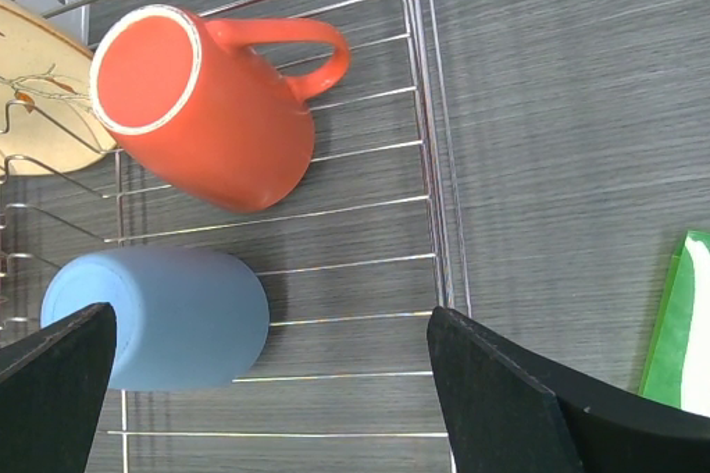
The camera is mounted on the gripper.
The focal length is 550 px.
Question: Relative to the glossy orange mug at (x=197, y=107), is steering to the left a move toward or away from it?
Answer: toward

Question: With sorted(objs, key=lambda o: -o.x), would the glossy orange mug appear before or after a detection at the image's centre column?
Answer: after

